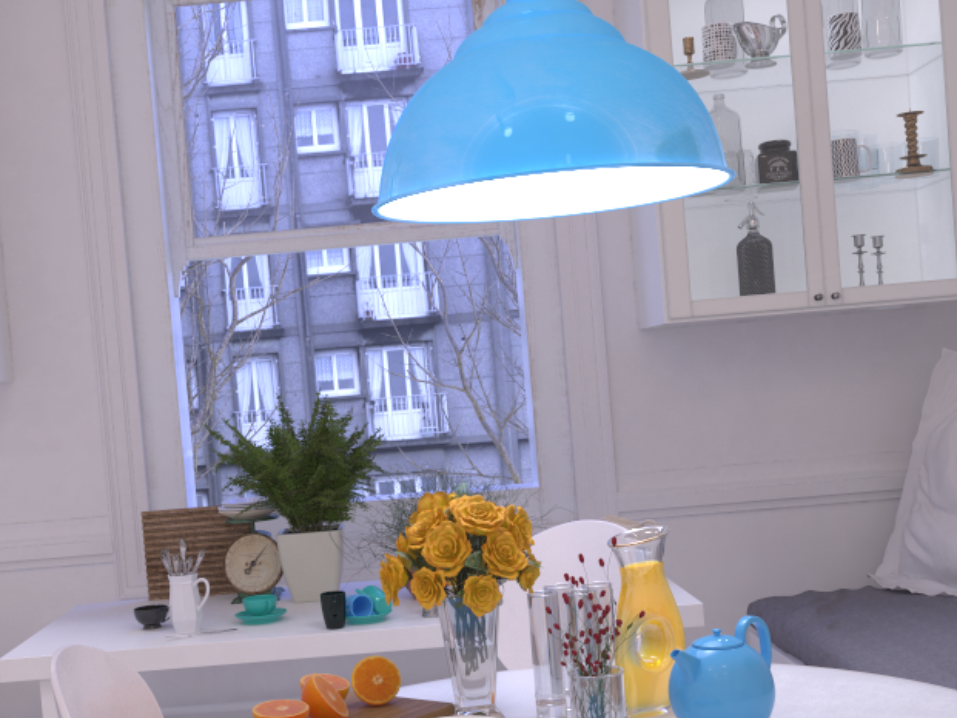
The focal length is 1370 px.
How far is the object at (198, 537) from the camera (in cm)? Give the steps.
Edge pixels: (142, 529), (253, 529)
Real span ≈ 29.5 cm
Span in the image = 253 − 142 = 111 px
Distance = focal length × real span / span in the image = 1370 × 29.5 / 111 = 364.1 cm
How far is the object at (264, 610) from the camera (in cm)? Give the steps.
Edge pixels: (236, 615), (285, 610)
Real span ≈ 11.5 cm
Span in the image = √((285 − 236)² + (615 − 610)²) = 49 px
Distance = focal length × real span / span in the image = 1370 × 11.5 / 49 = 321.5 cm
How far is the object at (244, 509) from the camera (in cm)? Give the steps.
Edge pixels: (218, 512), (275, 508)
Real span ≈ 14.7 cm
Span in the image = √((275 − 218)² + (512 − 508)²) = 57 px
Distance = focal length × real span / span in the image = 1370 × 14.7 / 57 = 353.3 cm
